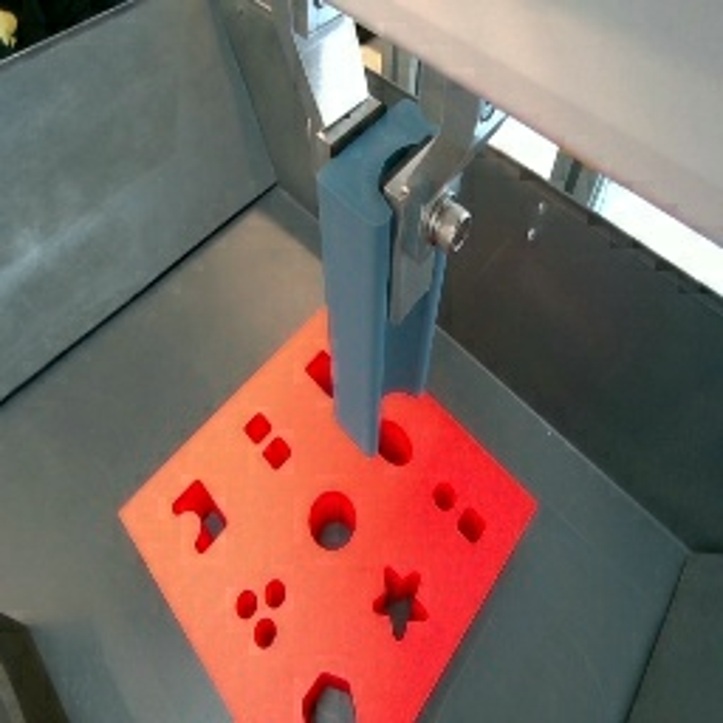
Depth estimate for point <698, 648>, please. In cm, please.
about 30.6cm

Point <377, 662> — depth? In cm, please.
about 28.8cm

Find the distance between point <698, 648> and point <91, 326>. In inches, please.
about 22.6in

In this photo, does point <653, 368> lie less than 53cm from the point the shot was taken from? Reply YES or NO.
YES

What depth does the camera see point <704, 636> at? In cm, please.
about 30.9cm

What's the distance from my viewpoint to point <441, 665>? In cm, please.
about 28.7cm

